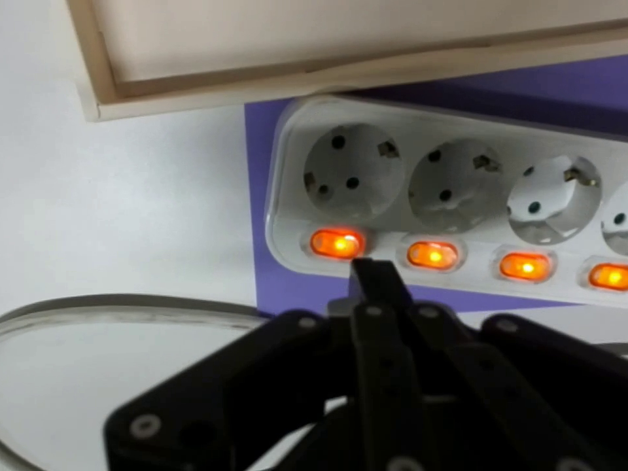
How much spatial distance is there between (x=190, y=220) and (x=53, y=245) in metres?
0.07

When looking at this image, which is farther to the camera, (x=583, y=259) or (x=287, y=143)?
(x=583, y=259)

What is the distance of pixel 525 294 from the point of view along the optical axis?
22.1 cm

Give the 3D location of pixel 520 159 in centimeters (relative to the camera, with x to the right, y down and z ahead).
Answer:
(8.0, -3.0, 19.2)

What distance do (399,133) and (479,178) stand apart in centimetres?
4.7

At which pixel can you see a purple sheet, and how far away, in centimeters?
(299,294), 24.6 centimeters

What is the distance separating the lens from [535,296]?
22.1cm

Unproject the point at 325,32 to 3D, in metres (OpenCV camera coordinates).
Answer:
(0.005, -0.084, 0.200)

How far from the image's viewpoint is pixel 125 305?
234 mm

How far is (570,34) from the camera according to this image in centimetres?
21.0

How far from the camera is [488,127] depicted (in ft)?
0.61

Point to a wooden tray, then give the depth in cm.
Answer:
[207,98], 18.3 cm

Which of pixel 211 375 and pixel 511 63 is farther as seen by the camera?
pixel 511 63

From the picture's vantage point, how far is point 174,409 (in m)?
0.09

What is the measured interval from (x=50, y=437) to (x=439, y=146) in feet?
0.86

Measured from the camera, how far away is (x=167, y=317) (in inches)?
9.25

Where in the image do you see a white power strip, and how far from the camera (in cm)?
(286,210), 19.2 cm

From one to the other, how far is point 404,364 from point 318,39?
15.0cm

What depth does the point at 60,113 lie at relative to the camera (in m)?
0.20

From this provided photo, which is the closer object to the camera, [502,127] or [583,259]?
[502,127]
